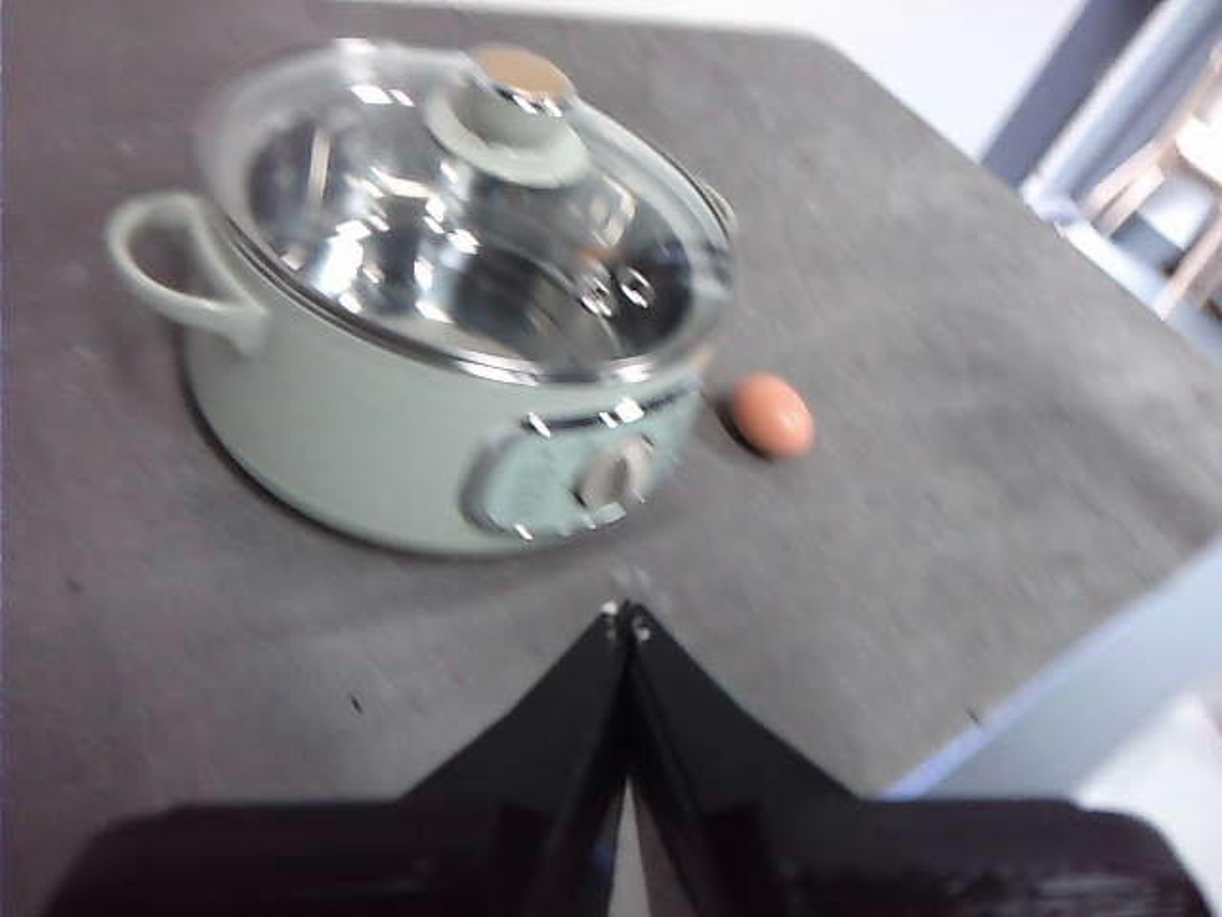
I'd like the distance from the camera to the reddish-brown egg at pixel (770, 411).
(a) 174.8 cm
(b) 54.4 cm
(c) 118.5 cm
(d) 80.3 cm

b

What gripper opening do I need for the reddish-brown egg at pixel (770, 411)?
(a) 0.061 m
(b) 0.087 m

a

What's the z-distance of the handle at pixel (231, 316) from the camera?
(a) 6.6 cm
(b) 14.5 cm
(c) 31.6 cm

c

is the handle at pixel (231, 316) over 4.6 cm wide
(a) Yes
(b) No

b

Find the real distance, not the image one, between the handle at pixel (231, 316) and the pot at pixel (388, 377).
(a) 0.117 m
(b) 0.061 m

b

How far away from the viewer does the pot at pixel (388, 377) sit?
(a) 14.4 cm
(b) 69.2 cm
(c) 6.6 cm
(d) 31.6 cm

d

